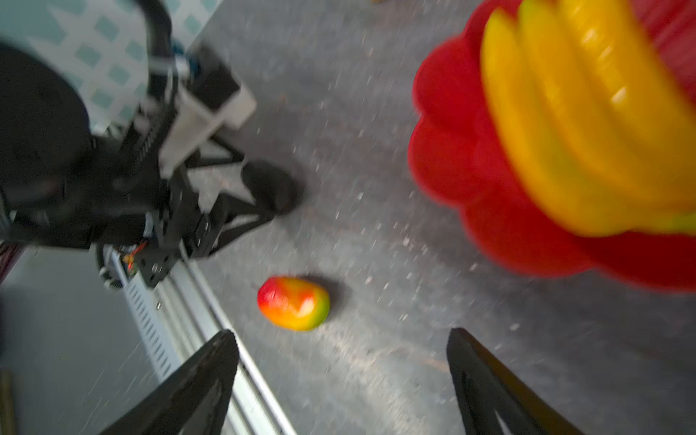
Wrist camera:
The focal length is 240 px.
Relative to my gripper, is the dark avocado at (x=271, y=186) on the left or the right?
Left.

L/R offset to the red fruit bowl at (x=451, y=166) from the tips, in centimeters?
Right by 10.9 cm.

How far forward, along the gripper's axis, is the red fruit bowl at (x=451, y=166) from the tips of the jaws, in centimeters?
16.8 cm.

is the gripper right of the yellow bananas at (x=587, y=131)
No.

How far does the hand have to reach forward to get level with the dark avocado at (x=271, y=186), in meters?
0.199 m.

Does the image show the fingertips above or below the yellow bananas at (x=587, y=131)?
Below.

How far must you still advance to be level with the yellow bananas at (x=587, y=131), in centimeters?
13.2 cm.

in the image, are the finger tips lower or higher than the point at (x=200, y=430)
Higher.

